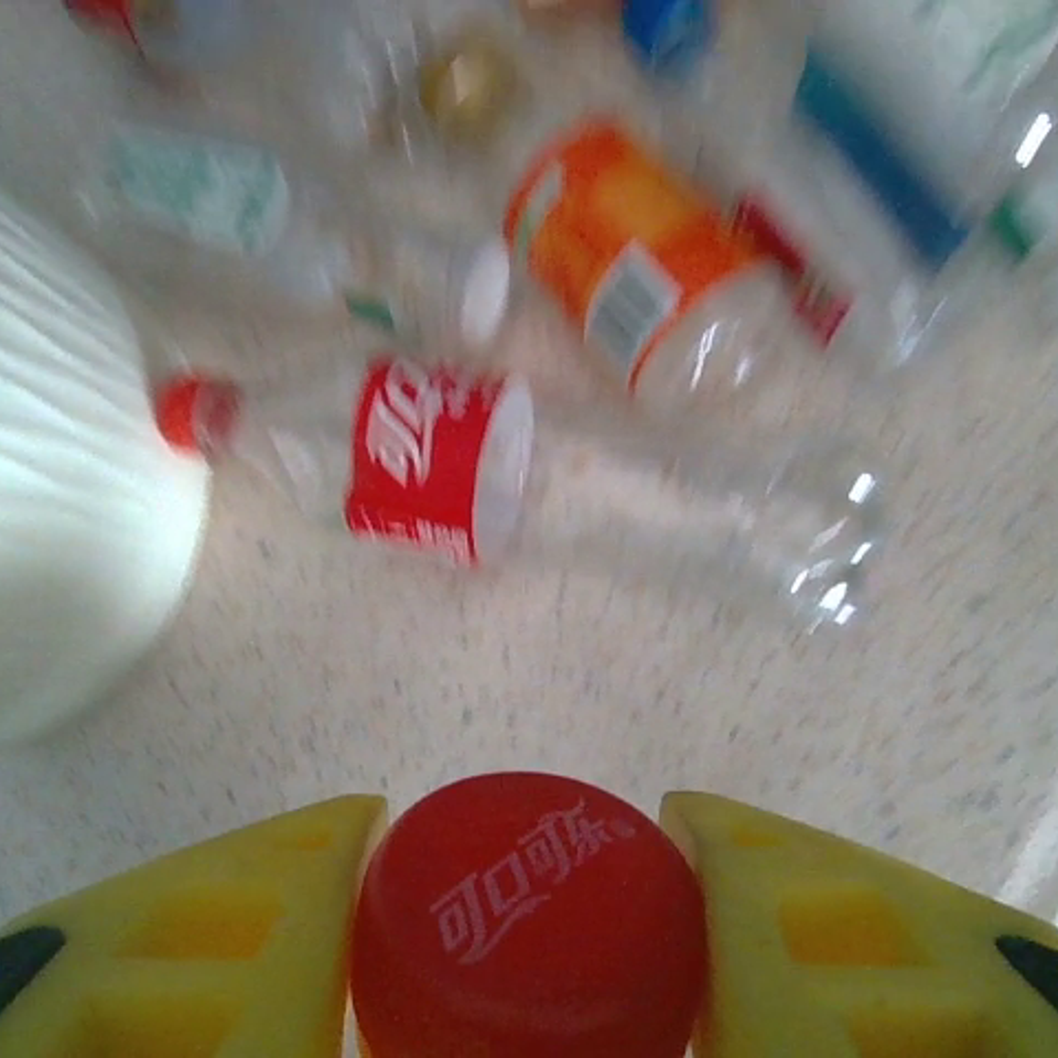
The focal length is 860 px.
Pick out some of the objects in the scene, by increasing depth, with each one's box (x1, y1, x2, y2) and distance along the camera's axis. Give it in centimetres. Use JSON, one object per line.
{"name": "clear plastic bottle", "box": [388, 26, 816, 412], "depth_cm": 25.0}
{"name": "clear plastic bottle", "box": [156, 359, 879, 630], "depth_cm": 26.1}
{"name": "clear plastic bottle", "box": [79, 121, 511, 346], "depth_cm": 29.2}

